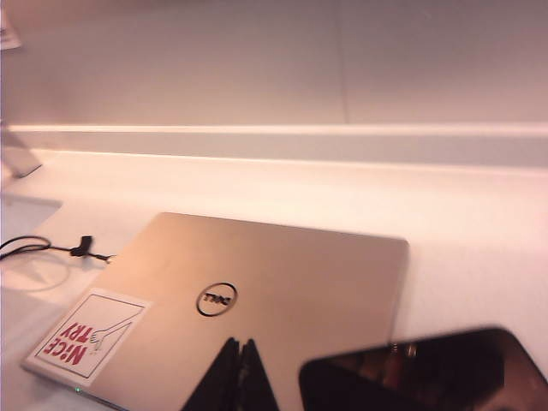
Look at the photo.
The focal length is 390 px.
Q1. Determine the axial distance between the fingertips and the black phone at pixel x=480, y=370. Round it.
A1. Looks like 12 centimeters.

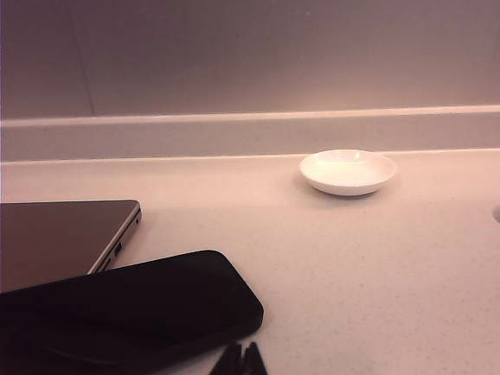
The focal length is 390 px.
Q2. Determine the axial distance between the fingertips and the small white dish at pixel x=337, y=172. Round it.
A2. Looks like 34 centimeters.

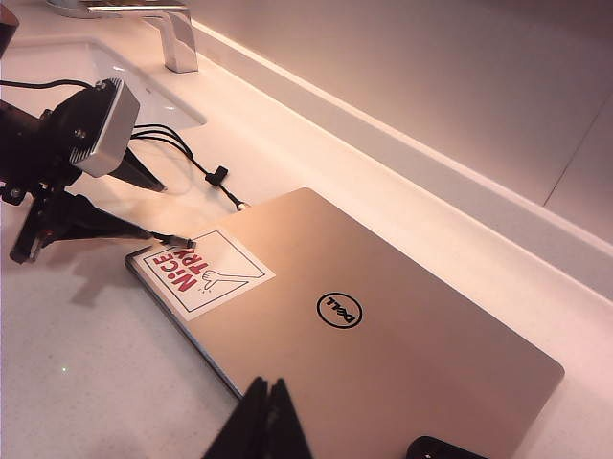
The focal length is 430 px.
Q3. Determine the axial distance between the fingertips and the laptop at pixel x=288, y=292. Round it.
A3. Looks like 24 centimeters.

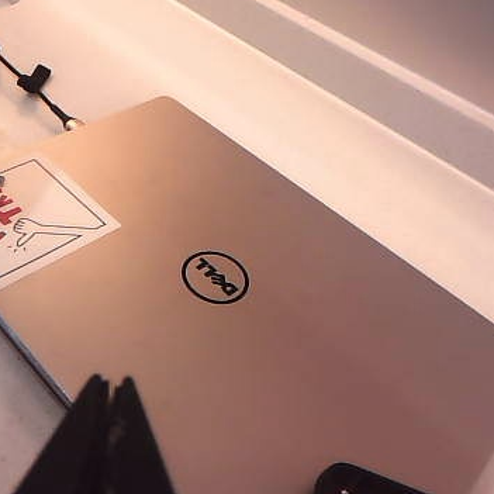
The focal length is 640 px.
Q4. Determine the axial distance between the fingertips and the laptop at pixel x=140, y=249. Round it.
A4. Looks like 24 centimeters.

